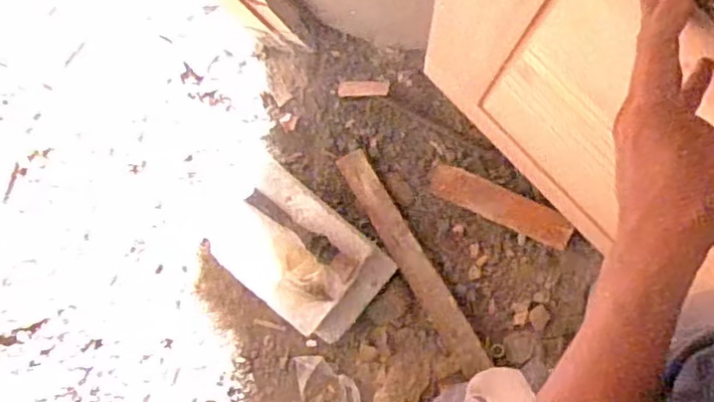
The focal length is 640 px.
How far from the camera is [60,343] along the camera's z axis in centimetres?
131.9

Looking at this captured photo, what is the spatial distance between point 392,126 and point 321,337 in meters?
0.423

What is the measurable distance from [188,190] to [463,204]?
0.546 metres

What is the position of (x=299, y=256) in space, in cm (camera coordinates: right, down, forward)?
(-9.7, 9.4, 109.4)

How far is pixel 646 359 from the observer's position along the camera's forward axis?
34.3 centimetres

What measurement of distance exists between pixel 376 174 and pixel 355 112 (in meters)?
0.124

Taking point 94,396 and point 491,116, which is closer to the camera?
point 491,116

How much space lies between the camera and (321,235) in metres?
1.096

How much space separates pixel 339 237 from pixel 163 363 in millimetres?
456

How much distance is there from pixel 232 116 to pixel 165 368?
51.1 cm

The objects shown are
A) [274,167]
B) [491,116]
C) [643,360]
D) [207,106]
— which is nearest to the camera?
[643,360]

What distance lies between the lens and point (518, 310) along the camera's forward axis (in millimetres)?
1211

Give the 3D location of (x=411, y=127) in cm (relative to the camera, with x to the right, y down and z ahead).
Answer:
(10.4, -14.0, 122.8)

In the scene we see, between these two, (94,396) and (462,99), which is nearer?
(462,99)

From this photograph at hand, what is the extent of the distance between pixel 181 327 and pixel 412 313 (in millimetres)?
466

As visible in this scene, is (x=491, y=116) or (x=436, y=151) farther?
(x=436, y=151)

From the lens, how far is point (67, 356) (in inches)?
51.51

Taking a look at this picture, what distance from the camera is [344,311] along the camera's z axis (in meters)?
1.234

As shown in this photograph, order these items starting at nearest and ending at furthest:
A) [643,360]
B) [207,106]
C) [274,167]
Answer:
[643,360]
[274,167]
[207,106]

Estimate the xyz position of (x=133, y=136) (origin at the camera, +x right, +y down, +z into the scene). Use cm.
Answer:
(-44.0, -12.7, 126.7)

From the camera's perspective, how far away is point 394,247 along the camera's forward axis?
1225mm

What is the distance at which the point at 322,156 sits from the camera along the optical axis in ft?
4.269

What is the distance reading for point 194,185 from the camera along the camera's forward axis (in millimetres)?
1286
